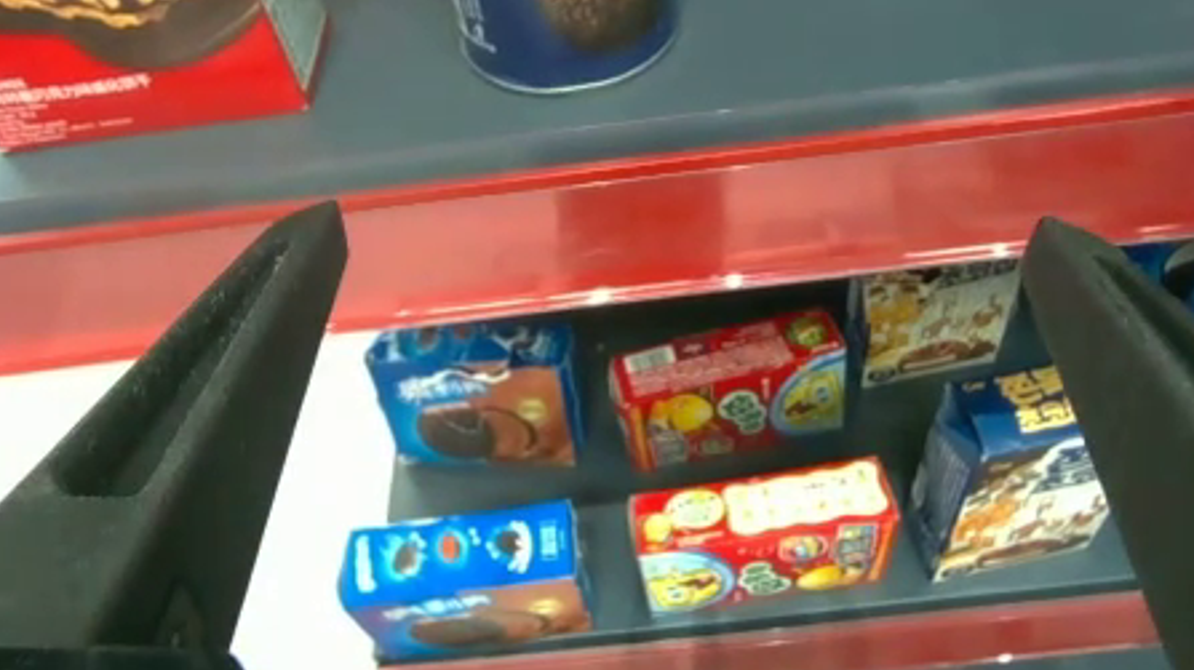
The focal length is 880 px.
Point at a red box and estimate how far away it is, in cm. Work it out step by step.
Pixel: (770, 535)
Opposite edges: (639, 557), (898, 515)
Size in pixels = sqrt((898 - 639)^2 + (557 - 515)^2) = 262 px
Real size ≈ 13.0 cm
Distance = focal length * real size / size in pixels = 880 * 13.0 / 262 = 43.7 cm
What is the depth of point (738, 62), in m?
0.23
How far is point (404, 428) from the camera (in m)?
0.54
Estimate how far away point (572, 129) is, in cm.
21.4
